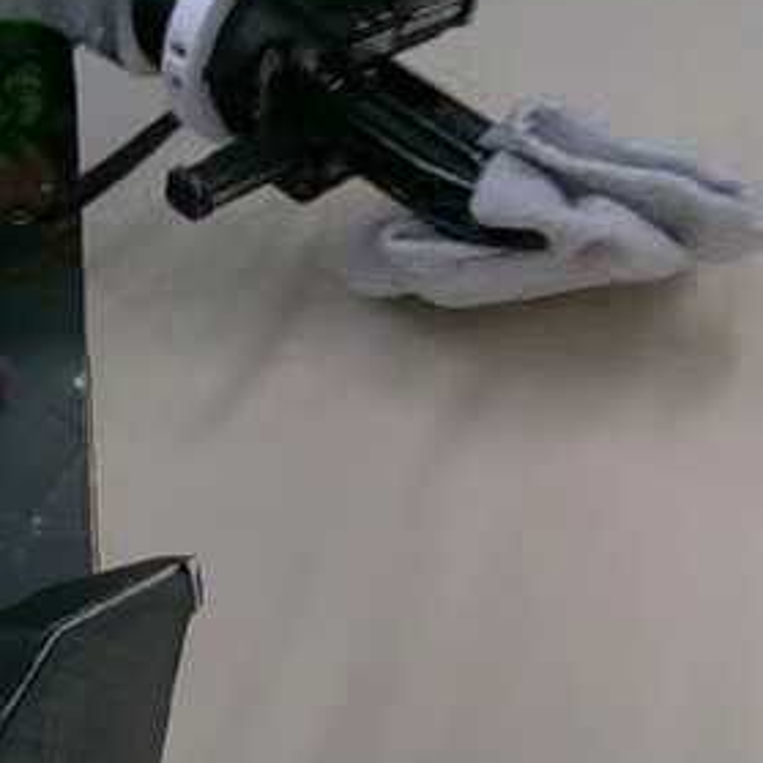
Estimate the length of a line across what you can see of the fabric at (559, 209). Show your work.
Actual span: about 5.8 cm
Edge pixels: (543, 101), (571, 290)
Span in pixels = sqrt((571 - 543)^2 + (290 - 101)^2) = 191 px
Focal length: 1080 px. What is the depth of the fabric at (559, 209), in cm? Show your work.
Depth = focal length * actual span / span in pixels = 1080 * 5.8 / 191 = 32.8 cm
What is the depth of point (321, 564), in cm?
30.3
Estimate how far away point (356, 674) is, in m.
0.273
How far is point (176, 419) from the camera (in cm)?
36.7
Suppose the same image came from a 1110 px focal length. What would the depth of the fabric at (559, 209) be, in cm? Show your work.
Depth = focal length * actual span / span in pixels = 1110 * 5.8 / 191 = 33.7 cm
